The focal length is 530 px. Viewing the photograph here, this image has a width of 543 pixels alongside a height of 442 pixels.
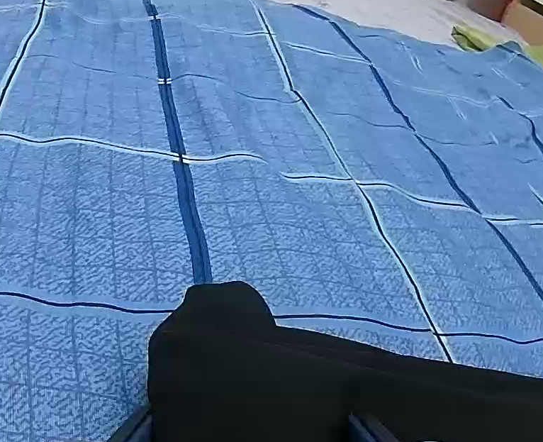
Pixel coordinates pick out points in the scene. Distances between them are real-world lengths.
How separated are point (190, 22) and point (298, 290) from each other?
1.035ft

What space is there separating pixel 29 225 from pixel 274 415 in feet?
0.436

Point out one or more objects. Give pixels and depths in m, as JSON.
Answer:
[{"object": "blue plaid blanket", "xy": [88, 144], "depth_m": 0.264}]

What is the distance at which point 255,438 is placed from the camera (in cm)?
13.4

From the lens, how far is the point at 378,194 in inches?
12.04

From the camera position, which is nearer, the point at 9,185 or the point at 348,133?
the point at 9,185

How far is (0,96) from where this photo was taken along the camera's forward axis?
0.919 ft

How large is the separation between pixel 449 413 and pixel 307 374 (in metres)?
0.050

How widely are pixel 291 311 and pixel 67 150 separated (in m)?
0.141

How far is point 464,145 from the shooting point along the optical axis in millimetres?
433

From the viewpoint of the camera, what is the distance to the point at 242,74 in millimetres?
391

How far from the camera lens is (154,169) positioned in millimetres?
262

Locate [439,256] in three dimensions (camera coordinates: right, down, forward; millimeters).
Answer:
(91, 18, 277)

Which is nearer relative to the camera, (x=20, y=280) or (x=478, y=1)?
(x=20, y=280)

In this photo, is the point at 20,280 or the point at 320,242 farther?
the point at 320,242

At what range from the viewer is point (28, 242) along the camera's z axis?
19.6 centimetres

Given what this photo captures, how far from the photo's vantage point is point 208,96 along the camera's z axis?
346 mm

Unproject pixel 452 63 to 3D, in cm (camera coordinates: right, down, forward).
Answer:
(23.3, -21.0, 64.1)
